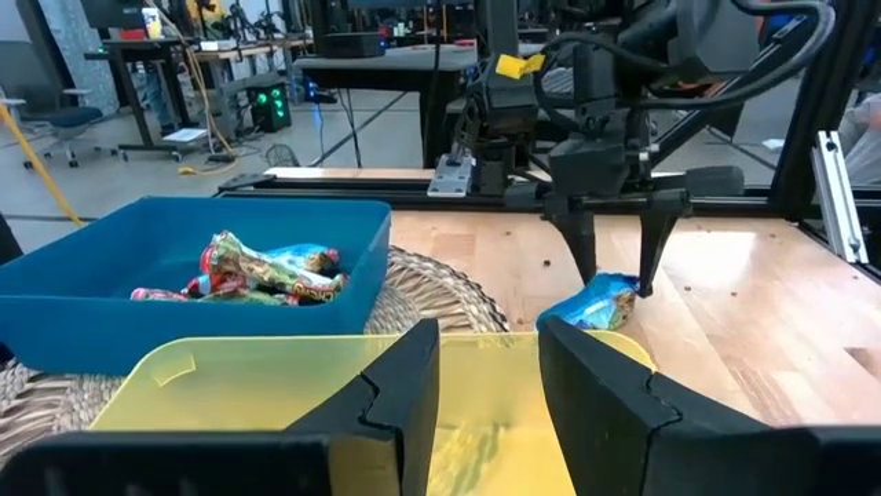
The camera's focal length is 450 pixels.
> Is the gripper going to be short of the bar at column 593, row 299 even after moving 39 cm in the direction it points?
no
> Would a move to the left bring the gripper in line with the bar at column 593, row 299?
no
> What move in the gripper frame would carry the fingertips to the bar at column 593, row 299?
10.2 cm right, 9.3 cm down and 20.7 cm forward
